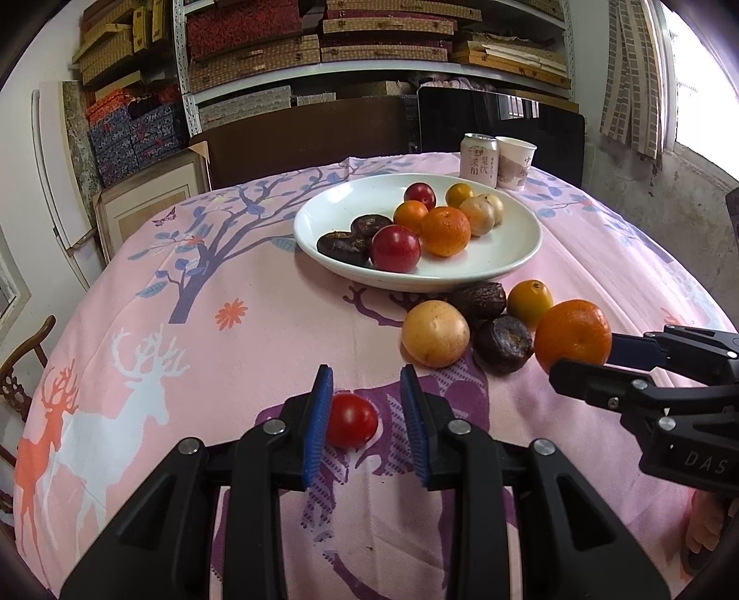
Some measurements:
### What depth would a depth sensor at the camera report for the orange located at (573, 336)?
110 millimetres

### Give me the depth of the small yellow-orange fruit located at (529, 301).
171 millimetres

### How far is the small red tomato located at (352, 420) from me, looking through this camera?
131 millimetres

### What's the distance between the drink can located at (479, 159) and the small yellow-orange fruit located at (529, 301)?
314 millimetres

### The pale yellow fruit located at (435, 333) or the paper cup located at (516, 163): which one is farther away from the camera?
The paper cup

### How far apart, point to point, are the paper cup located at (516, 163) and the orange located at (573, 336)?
392 millimetres

